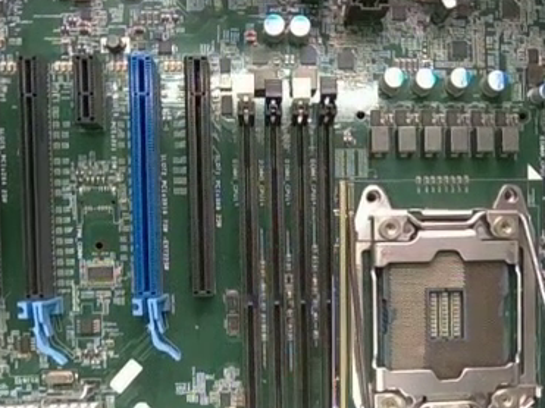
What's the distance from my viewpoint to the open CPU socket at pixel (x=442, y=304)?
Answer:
Around 8.9 in.
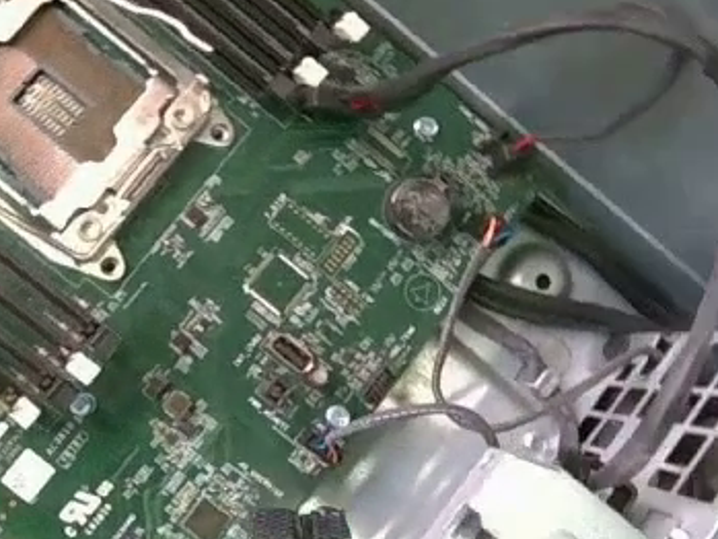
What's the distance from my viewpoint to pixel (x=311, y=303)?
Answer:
Around 10.5 in.
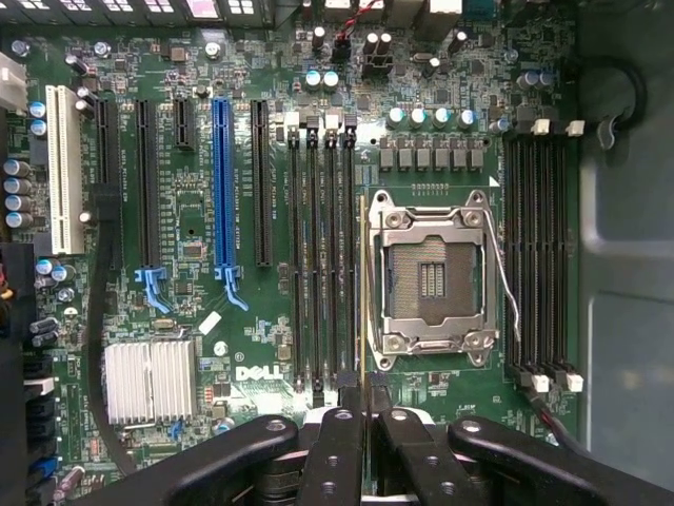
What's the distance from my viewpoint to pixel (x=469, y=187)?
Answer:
Around 9.5 in.
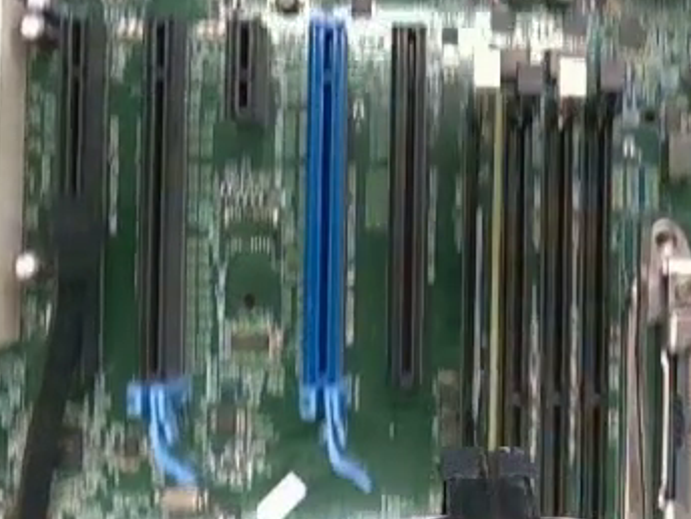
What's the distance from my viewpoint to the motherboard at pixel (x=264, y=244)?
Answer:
Around 8.1 in.
